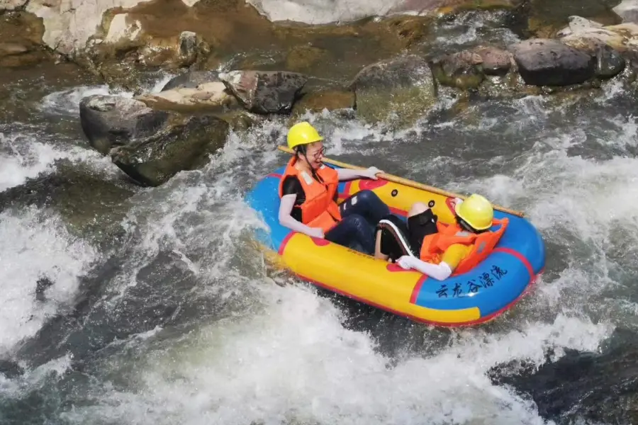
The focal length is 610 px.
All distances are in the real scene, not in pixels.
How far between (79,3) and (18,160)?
360 centimetres

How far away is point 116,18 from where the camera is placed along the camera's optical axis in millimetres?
9727

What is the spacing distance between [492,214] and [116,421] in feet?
11.0

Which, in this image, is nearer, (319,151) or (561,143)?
(319,151)

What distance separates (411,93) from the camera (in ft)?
27.0

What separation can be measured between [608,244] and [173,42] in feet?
22.5

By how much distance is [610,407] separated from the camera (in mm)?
4562

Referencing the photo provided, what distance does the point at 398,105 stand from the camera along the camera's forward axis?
8172 millimetres

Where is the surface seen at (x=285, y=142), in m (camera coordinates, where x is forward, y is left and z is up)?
(7.93, 0.43, 0.90)

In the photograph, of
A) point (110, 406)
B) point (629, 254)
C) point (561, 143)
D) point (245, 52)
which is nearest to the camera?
point (110, 406)

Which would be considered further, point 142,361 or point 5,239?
point 5,239

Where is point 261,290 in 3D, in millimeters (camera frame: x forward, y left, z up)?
(5711, 530, -721)

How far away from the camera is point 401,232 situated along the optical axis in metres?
5.33

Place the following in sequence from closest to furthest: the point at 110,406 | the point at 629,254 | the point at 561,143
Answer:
the point at 110,406 < the point at 629,254 < the point at 561,143

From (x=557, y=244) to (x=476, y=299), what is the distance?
5.28ft

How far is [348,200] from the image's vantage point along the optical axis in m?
5.89

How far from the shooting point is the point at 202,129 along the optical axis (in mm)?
7555

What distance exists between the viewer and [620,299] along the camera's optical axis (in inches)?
215

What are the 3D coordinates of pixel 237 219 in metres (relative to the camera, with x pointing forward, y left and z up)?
(6.34, 0.84, -0.08)

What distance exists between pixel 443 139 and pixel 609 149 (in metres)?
1.97

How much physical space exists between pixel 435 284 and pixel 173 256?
2738mm

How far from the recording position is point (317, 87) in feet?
28.6

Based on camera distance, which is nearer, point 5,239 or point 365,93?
point 5,239
